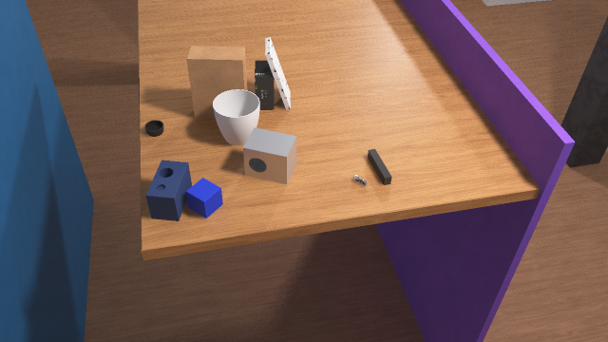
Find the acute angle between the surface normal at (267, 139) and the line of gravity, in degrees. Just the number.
0
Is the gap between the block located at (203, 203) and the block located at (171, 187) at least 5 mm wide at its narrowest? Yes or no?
yes
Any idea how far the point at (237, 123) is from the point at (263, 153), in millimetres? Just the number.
100
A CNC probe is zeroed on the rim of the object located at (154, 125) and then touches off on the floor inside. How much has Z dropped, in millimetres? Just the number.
12
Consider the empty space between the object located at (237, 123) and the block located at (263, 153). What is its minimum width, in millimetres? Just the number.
23
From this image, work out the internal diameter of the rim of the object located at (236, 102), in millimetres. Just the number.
90
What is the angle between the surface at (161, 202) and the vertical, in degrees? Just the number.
0
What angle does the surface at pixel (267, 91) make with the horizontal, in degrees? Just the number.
90
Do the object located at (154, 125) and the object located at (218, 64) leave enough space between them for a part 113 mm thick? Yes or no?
no
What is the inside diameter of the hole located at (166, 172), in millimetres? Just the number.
25
